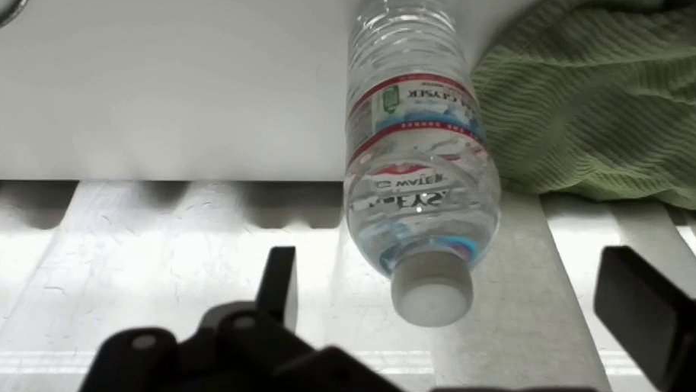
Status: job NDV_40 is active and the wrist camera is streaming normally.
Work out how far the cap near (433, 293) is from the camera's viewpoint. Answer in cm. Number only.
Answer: 18.4
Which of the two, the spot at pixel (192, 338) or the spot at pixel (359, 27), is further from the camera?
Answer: spot at pixel (359, 27)
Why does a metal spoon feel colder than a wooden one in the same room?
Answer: Metal conducts heat away from your hand faster than wood does, so it feels colder even at the same temperature.
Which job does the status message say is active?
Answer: The active job is NDV_40.
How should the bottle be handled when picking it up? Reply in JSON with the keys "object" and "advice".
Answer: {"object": "plastic bottle", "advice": "Grip it around the body with gentle, even pressure so the thin plastic does not crumple, and keep it steady while lifting."}
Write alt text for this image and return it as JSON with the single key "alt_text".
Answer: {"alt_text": "A labelled plastic water bottle with a white cap beside a green textured cloth, seen from above a black gripper."}
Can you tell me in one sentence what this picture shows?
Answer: A clear plastic water bottle lies with its cap toward the camera, next to a crumpled green cloth on a pale surface, with black gripper fingers at the bottom of the view.
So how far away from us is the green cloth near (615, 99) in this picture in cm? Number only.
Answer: 33.2
